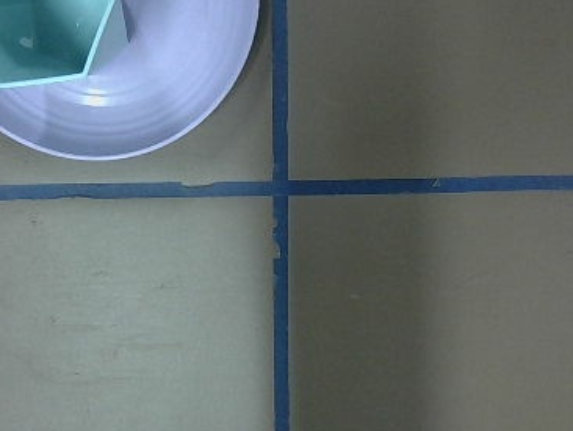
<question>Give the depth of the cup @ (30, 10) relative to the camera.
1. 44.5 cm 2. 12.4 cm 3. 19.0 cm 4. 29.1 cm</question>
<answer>1</answer>
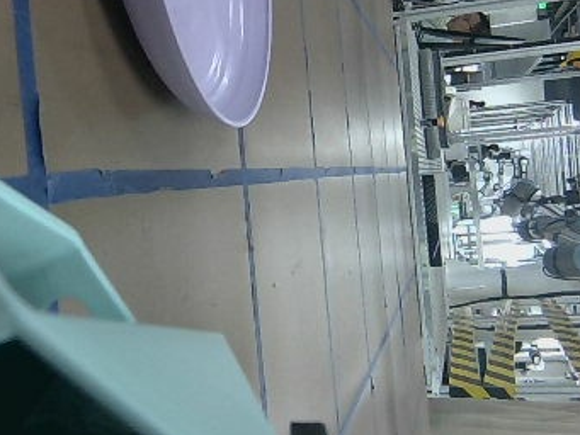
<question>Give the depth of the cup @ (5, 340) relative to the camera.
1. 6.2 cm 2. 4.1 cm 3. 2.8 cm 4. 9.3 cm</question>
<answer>4</answer>
